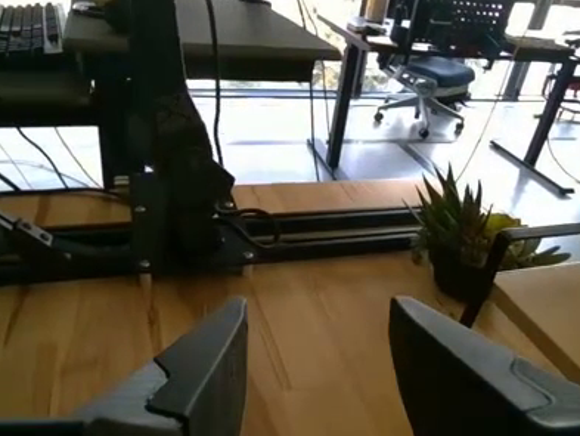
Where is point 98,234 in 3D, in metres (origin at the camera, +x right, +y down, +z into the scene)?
(-0.212, 0.018, 0.524)

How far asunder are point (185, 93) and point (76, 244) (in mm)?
192

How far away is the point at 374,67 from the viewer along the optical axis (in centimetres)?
364.6

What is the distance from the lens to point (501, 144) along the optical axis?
10.819ft

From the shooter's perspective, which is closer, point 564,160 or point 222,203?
point 222,203

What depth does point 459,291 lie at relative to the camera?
51.4 centimetres

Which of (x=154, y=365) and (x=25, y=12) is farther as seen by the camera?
(x=25, y=12)

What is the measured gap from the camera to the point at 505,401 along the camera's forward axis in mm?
62

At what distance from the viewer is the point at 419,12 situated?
6.596 feet

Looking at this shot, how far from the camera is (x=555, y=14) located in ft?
12.992

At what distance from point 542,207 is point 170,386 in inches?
112.94

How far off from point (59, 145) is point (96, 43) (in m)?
0.180

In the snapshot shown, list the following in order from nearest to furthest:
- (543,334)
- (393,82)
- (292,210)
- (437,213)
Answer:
(543,334)
(437,213)
(292,210)
(393,82)

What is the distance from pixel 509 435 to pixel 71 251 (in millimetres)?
477

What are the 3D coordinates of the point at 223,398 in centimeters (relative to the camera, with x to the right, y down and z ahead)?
(-1.1, 2.9, 7.5)

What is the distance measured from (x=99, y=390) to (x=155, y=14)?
30.5cm

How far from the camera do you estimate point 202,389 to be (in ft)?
0.209

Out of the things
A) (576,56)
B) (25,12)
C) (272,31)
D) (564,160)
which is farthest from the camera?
(564,160)

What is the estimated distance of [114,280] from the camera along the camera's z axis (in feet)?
1.590

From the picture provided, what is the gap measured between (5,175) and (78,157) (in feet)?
0.550

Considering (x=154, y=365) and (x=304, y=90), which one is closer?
(x=154, y=365)

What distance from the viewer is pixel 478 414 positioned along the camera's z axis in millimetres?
68

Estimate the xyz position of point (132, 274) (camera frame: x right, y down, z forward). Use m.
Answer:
(-0.165, 0.059, 0.494)
